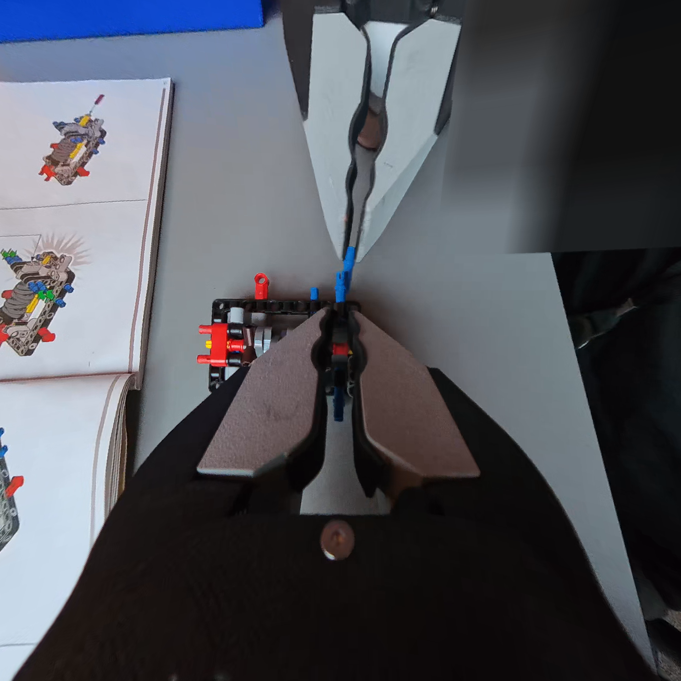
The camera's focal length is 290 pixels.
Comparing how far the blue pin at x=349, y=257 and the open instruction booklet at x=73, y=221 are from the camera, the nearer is the blue pin.
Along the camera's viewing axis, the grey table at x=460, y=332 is 19.1 cm out.
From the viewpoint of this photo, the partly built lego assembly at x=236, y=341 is 15.2 cm away.
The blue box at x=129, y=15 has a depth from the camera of 25.7 cm.
